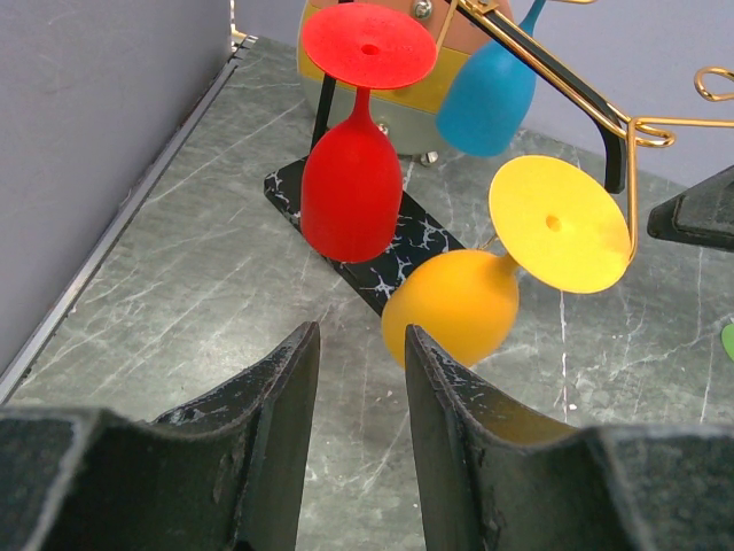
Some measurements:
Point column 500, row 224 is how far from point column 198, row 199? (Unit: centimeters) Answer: 40.2 cm or so.
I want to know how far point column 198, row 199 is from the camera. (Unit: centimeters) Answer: I'd say 50.9 cm.
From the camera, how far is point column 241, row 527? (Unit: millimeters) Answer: Looks like 68 mm.
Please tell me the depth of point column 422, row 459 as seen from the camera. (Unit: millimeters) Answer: Point column 422, row 459 sits about 108 mm away.
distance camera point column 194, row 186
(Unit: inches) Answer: It's 20.4 in away.
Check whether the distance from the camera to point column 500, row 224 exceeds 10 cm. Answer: Yes.
